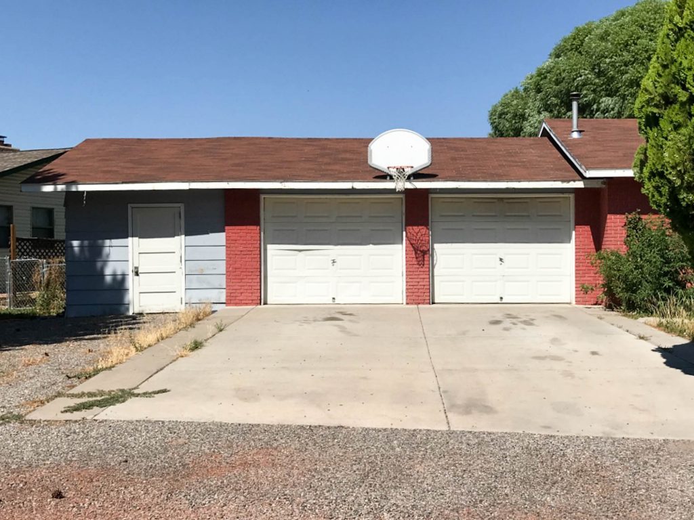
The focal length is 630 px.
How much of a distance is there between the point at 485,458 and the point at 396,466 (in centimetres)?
69

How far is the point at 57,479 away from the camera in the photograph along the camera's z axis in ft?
13.5

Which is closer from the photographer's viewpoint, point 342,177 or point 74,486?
point 74,486

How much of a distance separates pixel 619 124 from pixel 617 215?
4.75 m

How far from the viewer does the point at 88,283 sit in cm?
1325

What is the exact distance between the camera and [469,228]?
43.5 ft

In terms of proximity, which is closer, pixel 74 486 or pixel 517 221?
pixel 74 486

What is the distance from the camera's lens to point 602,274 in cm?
1227

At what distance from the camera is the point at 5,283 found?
19672 mm

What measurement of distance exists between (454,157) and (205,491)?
11702mm

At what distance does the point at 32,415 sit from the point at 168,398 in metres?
1.19

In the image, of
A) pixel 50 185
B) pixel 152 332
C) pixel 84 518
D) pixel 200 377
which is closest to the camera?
pixel 84 518

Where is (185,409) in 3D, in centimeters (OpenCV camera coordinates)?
(-149, 138, 577)

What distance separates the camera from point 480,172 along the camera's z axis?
516 inches

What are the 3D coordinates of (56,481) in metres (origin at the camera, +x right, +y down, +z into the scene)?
(-1.89, 1.44, 4.08)

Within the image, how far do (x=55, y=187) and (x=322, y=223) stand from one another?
5361 mm

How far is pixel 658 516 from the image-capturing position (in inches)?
143

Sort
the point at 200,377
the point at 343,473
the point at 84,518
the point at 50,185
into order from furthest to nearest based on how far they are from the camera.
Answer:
the point at 50,185
the point at 200,377
the point at 343,473
the point at 84,518

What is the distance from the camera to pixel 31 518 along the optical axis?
3533mm

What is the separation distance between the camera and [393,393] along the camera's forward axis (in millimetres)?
6355

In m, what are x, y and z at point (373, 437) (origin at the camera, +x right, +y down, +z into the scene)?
(0.22, 1.42, 5.03)

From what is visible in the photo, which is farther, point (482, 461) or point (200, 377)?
point (200, 377)

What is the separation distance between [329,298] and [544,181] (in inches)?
197
